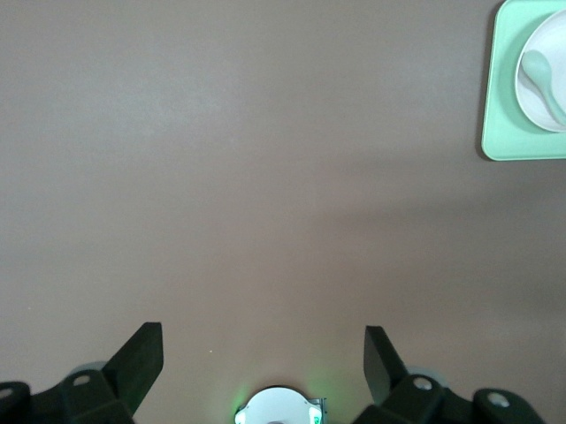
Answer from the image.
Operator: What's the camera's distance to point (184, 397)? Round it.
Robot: 0.74 m.
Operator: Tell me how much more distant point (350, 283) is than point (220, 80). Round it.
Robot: 0.10 m.
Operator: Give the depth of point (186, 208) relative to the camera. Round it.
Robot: 0.64 m.
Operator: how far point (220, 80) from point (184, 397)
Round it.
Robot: 0.66 m.
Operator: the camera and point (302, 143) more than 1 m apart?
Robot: No.
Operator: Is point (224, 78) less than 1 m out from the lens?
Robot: Yes.
